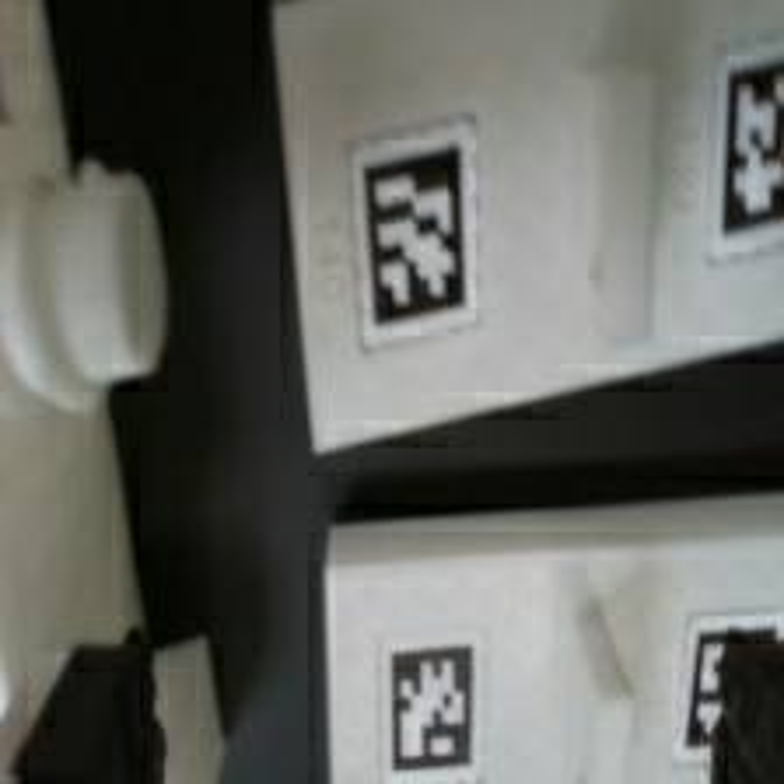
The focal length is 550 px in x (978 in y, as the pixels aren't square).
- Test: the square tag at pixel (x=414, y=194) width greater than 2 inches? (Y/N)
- N.
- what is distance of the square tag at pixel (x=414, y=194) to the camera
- 4.5 inches.
